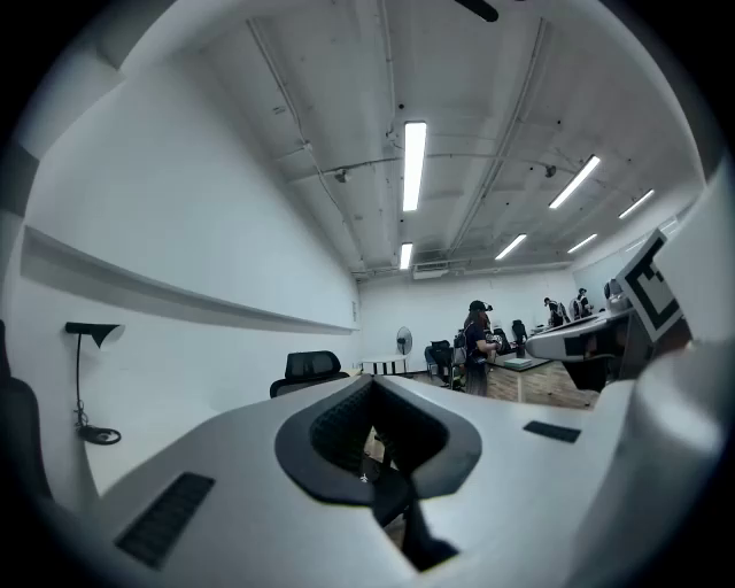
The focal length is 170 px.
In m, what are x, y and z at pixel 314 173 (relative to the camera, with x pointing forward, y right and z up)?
(1.709, -0.612, 1.346)

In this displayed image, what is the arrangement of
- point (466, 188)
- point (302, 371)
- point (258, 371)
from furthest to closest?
point (466, 188)
point (258, 371)
point (302, 371)

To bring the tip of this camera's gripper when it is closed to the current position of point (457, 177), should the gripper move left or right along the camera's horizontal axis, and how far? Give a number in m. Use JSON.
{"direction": "right", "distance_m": 1.428}

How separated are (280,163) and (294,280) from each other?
1.337m

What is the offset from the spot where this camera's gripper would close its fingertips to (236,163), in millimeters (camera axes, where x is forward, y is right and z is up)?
(857, -1034, 1053)

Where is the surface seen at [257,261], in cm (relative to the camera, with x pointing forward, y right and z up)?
(126.8, -89.9, 24.9)

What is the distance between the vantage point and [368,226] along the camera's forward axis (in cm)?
318.7

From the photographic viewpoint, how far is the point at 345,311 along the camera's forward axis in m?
3.630

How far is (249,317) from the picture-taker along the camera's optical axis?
1.267 metres

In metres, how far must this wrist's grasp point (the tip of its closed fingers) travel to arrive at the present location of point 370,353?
4.888

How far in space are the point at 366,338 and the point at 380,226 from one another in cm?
305.0

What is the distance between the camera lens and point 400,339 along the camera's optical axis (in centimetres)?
459.4

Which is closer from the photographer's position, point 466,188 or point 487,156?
point 487,156

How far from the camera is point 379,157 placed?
1797 mm

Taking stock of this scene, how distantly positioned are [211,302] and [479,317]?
8.317ft

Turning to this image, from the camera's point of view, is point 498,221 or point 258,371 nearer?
point 258,371

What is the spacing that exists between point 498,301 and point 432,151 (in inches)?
183.23

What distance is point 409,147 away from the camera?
1308 millimetres

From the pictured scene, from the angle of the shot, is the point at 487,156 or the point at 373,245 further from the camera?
the point at 373,245

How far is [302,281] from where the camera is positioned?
2.005 metres

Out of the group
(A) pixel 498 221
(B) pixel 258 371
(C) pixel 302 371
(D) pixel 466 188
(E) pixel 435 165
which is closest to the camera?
(C) pixel 302 371

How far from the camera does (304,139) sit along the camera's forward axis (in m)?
1.258

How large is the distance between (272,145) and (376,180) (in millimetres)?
1414

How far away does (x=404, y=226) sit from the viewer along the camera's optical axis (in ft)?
11.285

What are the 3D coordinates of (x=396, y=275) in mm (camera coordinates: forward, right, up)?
(5169, 877, 503)

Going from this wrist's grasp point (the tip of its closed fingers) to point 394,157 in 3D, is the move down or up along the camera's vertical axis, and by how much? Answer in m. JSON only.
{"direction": "up", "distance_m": 1.565}

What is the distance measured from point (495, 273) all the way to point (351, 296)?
4.497 meters
